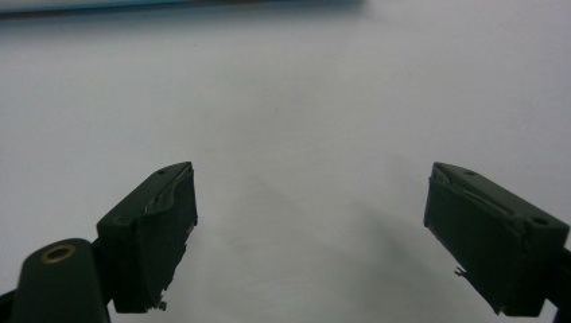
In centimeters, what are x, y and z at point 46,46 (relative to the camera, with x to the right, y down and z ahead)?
(-12.7, -6.1, 15.4)

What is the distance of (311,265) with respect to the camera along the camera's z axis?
0.109 meters

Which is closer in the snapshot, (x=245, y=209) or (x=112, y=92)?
(x=245, y=209)

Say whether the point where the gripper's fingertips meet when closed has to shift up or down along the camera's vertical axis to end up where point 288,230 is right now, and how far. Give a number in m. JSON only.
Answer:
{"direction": "down", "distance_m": 0.021}

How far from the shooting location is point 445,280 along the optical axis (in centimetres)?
10.9

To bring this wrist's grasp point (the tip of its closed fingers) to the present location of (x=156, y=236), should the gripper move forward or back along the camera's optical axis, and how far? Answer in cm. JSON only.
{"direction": "back", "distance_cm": 4.8}

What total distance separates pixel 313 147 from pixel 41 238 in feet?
0.372

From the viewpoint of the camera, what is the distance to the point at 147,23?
164 millimetres

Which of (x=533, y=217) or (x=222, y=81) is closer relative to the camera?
(x=533, y=217)

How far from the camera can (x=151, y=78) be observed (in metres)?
0.147

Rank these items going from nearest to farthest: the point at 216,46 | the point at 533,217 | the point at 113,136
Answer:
the point at 533,217
the point at 113,136
the point at 216,46

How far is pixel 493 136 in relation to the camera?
5.51 inches

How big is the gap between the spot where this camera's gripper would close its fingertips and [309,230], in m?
0.021

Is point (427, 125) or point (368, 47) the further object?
point (368, 47)

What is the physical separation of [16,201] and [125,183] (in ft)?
0.138

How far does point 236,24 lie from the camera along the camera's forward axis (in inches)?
6.55

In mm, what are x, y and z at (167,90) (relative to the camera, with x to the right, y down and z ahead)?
(-58, -35, 144)

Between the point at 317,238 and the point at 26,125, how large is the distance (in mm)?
139

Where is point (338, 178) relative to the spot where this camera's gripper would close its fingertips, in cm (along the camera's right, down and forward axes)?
(1.4, 0.1, 1.4)

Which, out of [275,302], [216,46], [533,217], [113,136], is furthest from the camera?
[216,46]

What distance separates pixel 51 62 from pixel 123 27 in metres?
0.040

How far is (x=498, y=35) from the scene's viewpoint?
0.173 meters

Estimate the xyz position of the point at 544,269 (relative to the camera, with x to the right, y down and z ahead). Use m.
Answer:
(0.055, 0.023, 0.062)

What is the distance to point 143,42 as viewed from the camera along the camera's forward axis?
0.158 meters

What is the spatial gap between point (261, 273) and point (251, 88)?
8.8 cm

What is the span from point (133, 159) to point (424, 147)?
131 mm

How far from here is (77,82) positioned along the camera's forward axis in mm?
144
